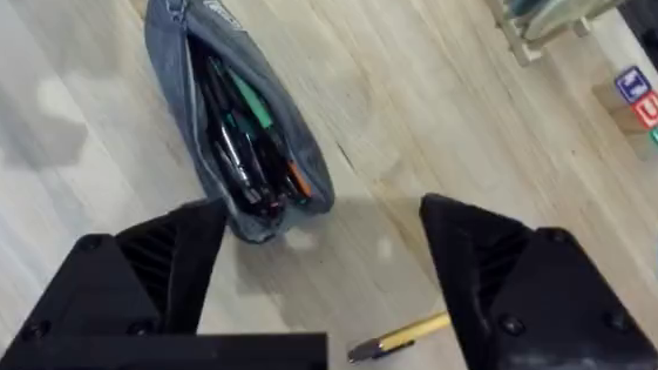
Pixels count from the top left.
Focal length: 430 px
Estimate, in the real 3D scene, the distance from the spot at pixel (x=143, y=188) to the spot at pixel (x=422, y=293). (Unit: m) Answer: 0.279 m
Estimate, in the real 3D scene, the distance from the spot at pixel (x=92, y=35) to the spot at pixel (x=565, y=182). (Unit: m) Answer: 0.473 m
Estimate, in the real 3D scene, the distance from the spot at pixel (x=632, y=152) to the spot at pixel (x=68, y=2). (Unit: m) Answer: 0.562 m
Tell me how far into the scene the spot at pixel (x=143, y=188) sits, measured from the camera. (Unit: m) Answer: 0.392 m
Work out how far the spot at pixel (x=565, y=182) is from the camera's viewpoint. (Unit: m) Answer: 0.428 m
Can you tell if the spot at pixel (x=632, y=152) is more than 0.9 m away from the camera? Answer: no
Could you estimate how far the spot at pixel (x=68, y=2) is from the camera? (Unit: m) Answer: 0.386 m
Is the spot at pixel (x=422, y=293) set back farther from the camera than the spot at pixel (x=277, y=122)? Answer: yes
